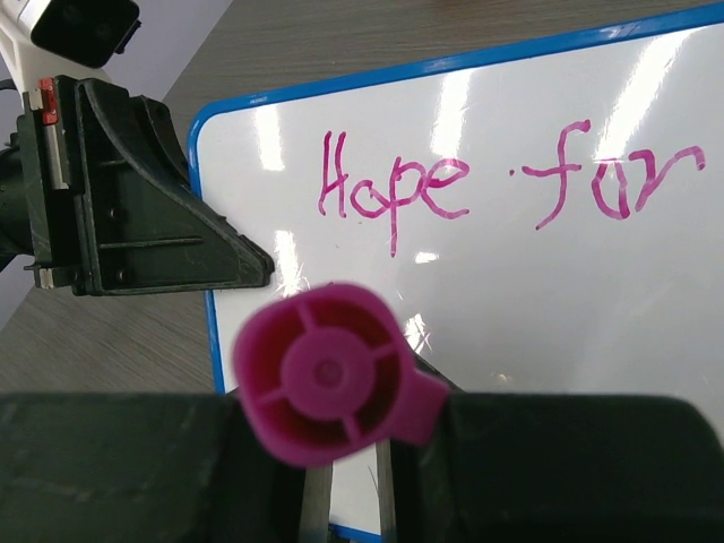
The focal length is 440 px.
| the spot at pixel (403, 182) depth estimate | 0.178 m |
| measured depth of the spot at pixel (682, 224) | 0.142 m |
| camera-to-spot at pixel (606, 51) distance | 0.144 m |
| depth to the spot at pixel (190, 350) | 0.365 m |
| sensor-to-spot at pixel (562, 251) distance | 0.158 m |
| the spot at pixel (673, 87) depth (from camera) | 0.138 m |
